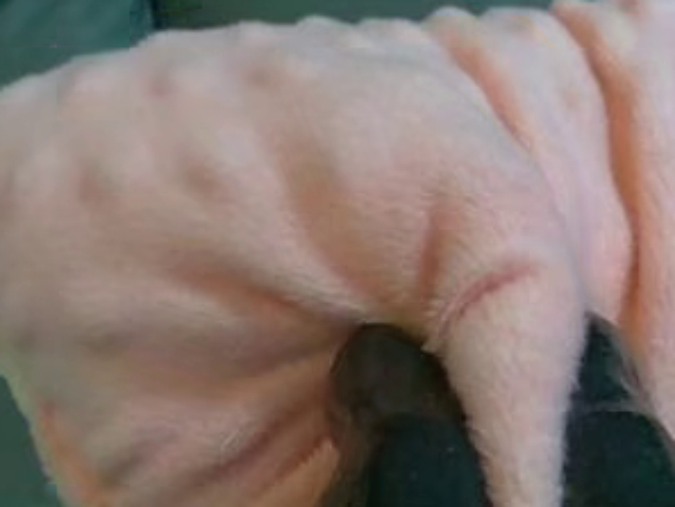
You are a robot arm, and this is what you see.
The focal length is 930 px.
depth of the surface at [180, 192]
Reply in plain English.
The surface at [180, 192] has a depth from the camera of 117 millimeters.

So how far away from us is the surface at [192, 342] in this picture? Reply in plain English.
The surface at [192, 342] appears at a camera distance of 116 millimeters.

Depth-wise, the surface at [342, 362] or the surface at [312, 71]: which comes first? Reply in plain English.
The nearer to the camera, of the surface at [342, 362] and the surface at [312, 71], is the surface at [342, 362].

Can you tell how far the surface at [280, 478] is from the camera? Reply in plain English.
From where the picture was taken, the surface at [280, 478] is about 112 millimeters away.

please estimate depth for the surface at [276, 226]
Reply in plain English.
The picture puts the surface at [276, 226] at a depth of 107 millimeters.

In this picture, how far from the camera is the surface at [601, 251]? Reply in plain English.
The estimated depth of the surface at [601, 251] from the camera is 107 millimeters.

